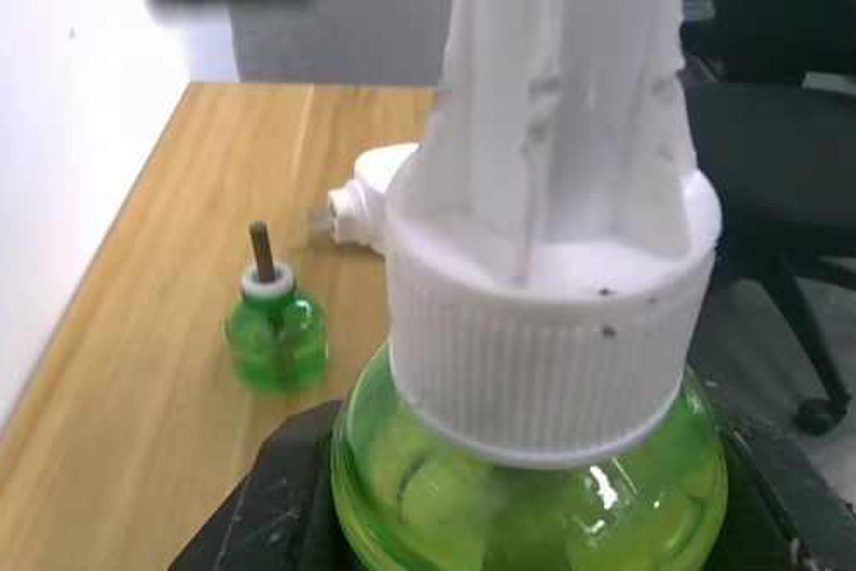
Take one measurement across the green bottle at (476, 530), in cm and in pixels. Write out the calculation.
Physical size ~ 3.8 cm
Opposite edges: (340, 519), (708, 550)
Size in pixels = sqrt((708 - 340)**2 + (550 - 519)**2) = 369 px
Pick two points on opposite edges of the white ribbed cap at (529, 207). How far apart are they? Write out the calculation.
Physical size ~ 2.8 cm
Opposite edges: (387, 207), (718, 207)
Size in pixels = 718 - 387 = 331 px
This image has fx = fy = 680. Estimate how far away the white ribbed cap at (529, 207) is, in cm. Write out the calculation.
Distance from the camera = focal length * physical size / size in pixels = 680 * 2.8 / 331 = 5.8 cm
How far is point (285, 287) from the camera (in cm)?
26.4
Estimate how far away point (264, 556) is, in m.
0.061
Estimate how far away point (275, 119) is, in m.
0.498
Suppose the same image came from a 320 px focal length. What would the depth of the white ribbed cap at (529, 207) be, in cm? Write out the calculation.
Distance from the camera = focal length * physical size / size in pixels = 320 * 2.8 / 331 = 2.7 cm
